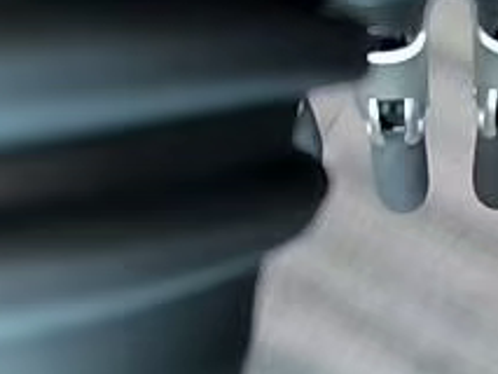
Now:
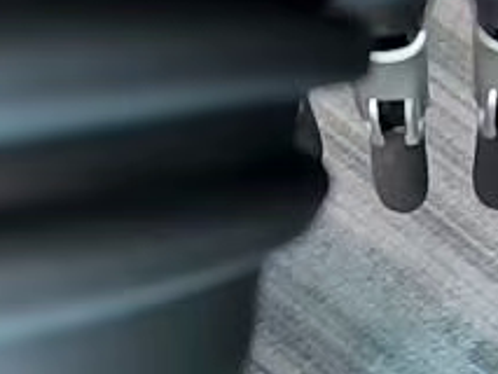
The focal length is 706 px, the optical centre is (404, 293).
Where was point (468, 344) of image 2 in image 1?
out of view
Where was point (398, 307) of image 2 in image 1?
out of view
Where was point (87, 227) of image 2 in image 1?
on the gripper
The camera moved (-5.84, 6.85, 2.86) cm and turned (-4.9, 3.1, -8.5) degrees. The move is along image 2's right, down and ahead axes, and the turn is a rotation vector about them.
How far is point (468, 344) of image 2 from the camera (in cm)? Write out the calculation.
Same point in image 1: out of view, so can't triangulate
Depth: about 64.8 cm
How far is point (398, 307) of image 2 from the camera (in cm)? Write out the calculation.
Same point in image 1: out of view, so can't triangulate
Depth: about 65.9 cm
